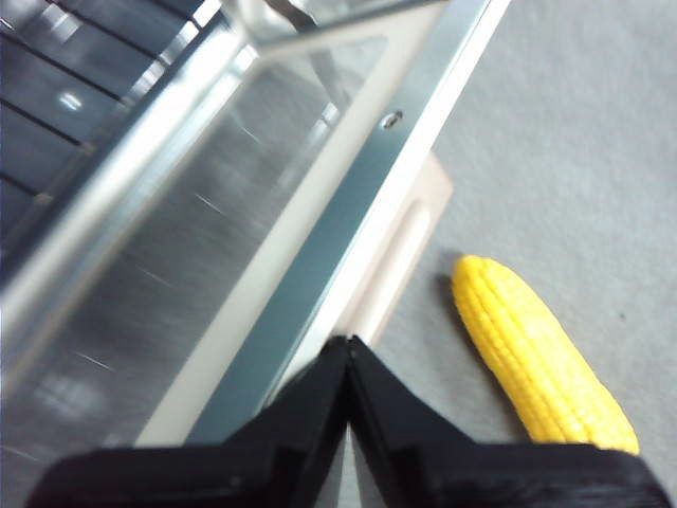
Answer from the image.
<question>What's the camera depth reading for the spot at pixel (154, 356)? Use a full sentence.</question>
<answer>The depth at the spot at pixel (154, 356) is 25.7 cm.</answer>
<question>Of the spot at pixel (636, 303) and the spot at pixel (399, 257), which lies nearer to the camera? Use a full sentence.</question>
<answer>Of the spot at pixel (399, 257) and the spot at pixel (636, 303), the one nearer the lens is the spot at pixel (399, 257).</answer>
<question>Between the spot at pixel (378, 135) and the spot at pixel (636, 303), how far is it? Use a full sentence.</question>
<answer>The spot at pixel (636, 303) and the spot at pixel (378, 135) sit about 25.3 cm from each other.</answer>
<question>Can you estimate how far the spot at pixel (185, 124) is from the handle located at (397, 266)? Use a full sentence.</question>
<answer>Taking depth into account, the handle located at (397, 266) and the spot at pixel (185, 124) are 18.4 cm apart.</answer>
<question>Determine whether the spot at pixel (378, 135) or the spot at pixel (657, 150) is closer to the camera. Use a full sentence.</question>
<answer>Between the spot at pixel (378, 135) and the spot at pixel (657, 150), the one closer to the camera is the spot at pixel (378, 135).</answer>
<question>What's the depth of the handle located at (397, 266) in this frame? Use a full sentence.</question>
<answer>From the look of it, the handle located at (397, 266) is 14.8 cm from the camera.</answer>
